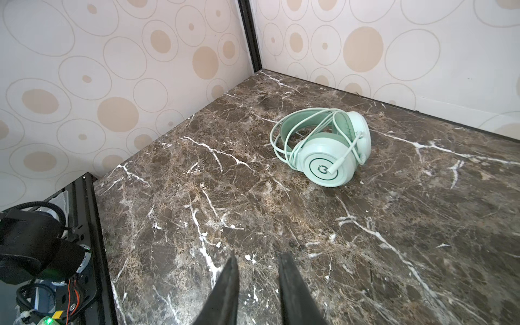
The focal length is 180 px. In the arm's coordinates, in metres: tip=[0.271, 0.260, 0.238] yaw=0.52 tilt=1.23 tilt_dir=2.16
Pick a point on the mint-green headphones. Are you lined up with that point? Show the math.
Mint-green headphones: at (324, 156)
Spot straight below the gripper: (293, 314)
Gap right in the image ≈ 0.085 m
Gap up in the image ≈ 0.187 m
Image right, in the arm's axes = (cos(yaw), sin(yaw)) = (cos(0.52), sin(0.52)) = (0.868, 0.497)
Image up, in the arm's axes = (-sin(yaw), cos(yaw)) = (-0.497, 0.868)
Move = gap right × image right + gap up × image up = 0.085 × (0.868, 0.497) + 0.187 × (-0.497, 0.868) = (-0.019, 0.205) m
Goal = tip + move = (0.271, 0.260) + (-0.019, 0.205) = (0.252, 0.465) m
Distance to move = √((-0.019)² + 0.205²) = 0.206 m
Lined up (within 0.02 m)? 0.206 ≥ 0.02, so no
